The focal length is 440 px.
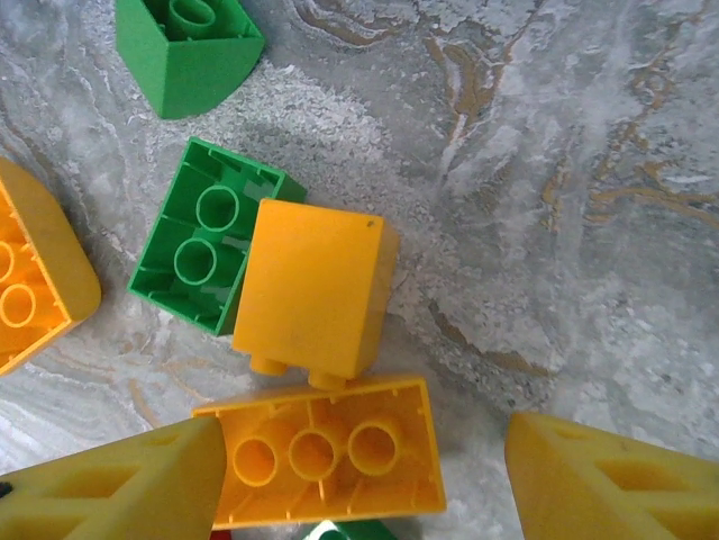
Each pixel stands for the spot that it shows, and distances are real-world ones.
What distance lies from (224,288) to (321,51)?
8.3 cm

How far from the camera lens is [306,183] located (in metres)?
0.140

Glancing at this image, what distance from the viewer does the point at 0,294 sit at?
13.7cm

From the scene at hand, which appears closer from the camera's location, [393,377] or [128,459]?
[128,459]

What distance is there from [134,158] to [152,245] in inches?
1.91

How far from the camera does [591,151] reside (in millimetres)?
124

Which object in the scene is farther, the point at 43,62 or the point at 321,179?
the point at 43,62

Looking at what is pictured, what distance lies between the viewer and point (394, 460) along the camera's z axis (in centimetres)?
10.8

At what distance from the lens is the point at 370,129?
137 mm

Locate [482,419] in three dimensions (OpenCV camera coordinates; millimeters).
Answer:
(35, 42, 125)

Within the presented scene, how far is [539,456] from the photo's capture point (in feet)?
0.255

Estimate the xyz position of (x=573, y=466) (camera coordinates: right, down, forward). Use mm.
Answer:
(33, 30, 67)

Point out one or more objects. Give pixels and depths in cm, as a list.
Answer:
- upside-down orange brick (326, 450): 11.8 cm
- green brick (208, 248): 12.6 cm

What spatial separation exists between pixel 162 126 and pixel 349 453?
0.124m

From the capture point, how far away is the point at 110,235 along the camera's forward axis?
0.153m

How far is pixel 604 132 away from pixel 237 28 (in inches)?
4.54

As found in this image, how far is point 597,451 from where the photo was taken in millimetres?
72

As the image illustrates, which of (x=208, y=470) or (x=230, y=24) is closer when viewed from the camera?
(x=208, y=470)
